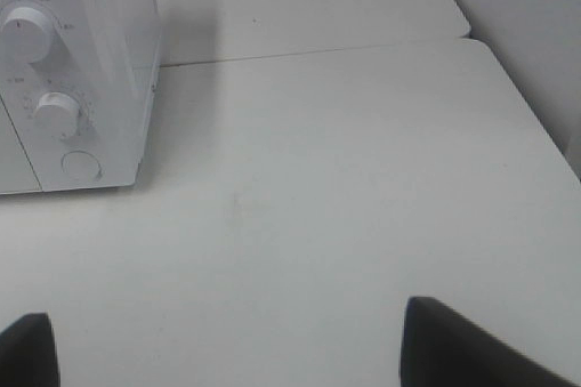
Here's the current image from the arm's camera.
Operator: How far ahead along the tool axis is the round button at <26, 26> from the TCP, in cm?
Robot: Approximately 33.5 centimeters
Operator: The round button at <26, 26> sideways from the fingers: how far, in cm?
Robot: Left: 13.1 centimeters
